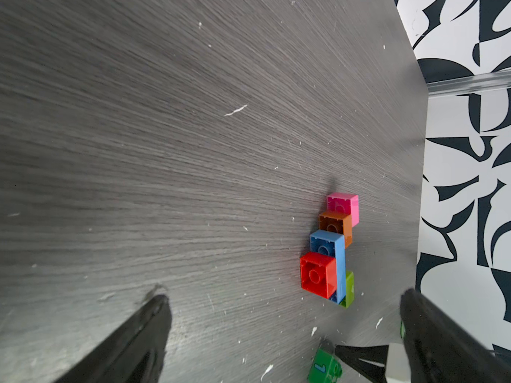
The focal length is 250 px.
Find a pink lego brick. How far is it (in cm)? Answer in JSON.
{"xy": [342, 202], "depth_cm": 28.1}
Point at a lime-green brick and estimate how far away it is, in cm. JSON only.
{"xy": [349, 298], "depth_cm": 27.7}
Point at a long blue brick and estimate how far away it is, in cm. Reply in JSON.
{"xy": [327, 242], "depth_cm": 26.1}
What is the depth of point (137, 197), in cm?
13.5
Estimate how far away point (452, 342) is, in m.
0.07
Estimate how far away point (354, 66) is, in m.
0.35
